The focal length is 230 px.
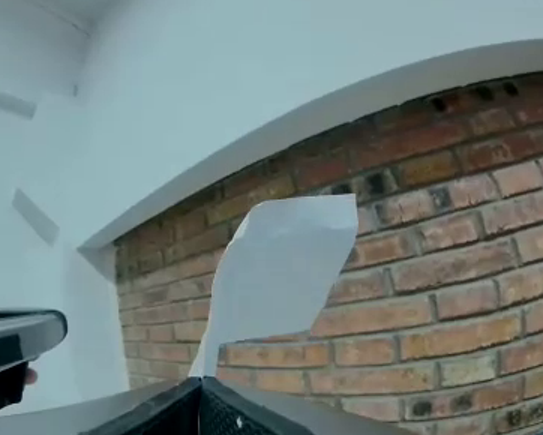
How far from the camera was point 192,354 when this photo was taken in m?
0.497

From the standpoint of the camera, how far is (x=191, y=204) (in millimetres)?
607

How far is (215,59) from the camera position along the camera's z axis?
1.519 feet

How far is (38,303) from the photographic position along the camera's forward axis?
0.481 meters

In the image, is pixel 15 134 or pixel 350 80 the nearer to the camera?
pixel 350 80

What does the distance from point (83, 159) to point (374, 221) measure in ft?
3.108

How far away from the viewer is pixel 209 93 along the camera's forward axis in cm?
44.8

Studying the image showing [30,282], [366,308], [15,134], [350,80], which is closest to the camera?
[350,80]

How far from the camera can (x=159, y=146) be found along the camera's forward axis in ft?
1.578

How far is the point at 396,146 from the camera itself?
444 mm

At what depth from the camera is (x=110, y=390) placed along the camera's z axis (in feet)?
1.610

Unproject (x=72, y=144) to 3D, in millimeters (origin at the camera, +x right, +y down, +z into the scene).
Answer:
(-843, -384, 769)

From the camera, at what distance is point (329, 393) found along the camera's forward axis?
1.216 feet

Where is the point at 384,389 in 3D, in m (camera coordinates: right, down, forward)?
(0.228, 0.289, 0.342)

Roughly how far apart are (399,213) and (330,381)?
0.333m

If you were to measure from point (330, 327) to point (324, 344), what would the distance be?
0.034 metres

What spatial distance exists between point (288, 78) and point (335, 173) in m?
0.195

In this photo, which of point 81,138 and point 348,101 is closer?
point 348,101

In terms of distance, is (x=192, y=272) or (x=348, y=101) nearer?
(x=348, y=101)

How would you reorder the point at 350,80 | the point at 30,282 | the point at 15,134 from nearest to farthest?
the point at 350,80 < the point at 30,282 < the point at 15,134

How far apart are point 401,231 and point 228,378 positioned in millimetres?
478

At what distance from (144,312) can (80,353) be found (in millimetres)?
275

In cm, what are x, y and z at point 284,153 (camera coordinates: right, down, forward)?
(3.1, -14.2, 52.7)
